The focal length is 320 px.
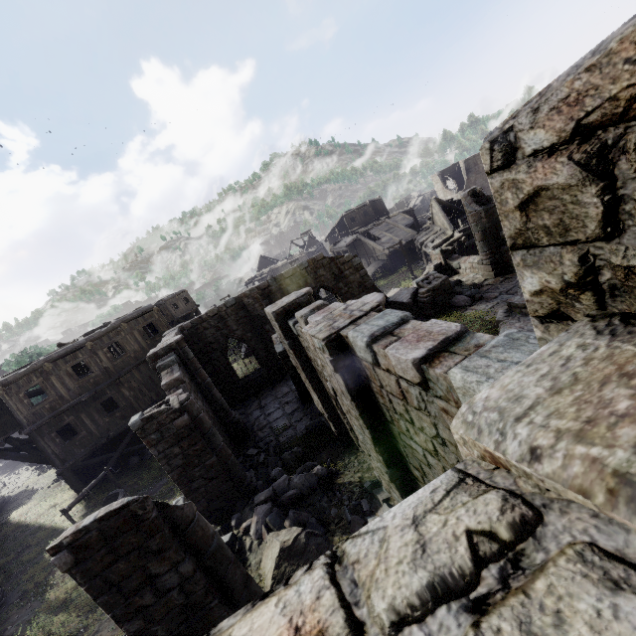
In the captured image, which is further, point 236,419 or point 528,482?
point 236,419

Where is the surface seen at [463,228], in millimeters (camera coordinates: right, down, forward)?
(13105, -8096, 28625)

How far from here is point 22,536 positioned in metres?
16.8

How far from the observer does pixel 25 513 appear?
1966 centimetres

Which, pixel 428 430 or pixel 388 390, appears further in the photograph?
pixel 388 390

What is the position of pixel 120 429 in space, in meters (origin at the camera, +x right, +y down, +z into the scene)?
(-12.34, 6.99, 19.89)

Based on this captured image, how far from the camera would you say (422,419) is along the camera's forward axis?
4.24 meters

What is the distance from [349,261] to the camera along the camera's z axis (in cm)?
2162

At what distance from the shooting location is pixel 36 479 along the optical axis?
25.8 metres

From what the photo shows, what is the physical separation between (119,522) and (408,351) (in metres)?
4.99

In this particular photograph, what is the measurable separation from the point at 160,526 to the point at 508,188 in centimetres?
627

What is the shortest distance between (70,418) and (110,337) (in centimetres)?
511

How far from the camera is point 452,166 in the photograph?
53.8 metres

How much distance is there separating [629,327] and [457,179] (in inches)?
2471

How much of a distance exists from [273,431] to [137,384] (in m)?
11.2

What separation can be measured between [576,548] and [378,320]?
4346 mm

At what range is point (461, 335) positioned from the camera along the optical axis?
360 cm

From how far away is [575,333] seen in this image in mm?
1097

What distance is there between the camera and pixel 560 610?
0.53 metres

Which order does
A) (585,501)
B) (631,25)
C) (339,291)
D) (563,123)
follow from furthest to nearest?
(339,291) → (563,123) → (631,25) → (585,501)

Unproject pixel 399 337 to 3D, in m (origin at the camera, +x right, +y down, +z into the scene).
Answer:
(1.10, 0.26, 4.29)

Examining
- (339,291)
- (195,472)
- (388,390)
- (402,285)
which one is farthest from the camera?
(402,285)

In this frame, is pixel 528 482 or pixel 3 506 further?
pixel 3 506
